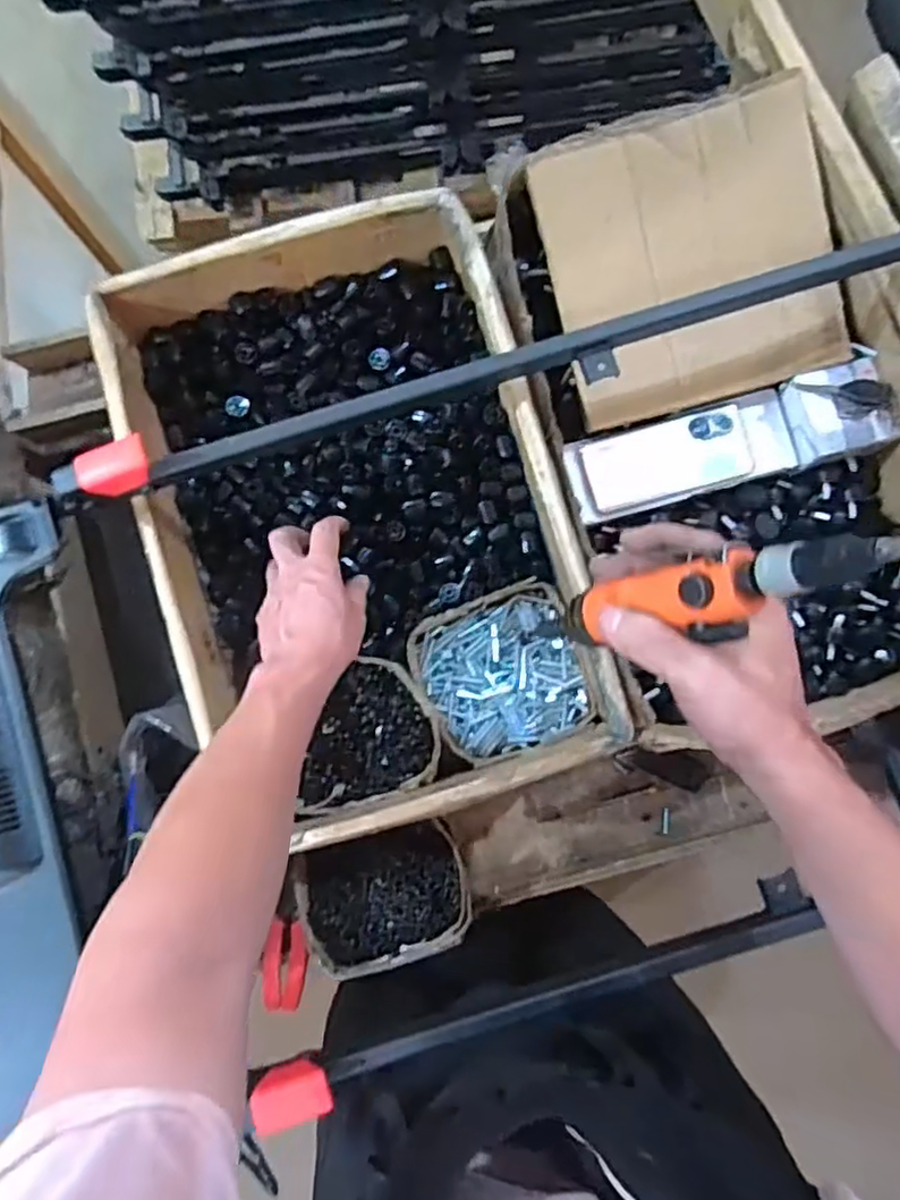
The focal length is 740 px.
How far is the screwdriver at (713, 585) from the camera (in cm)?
41.7
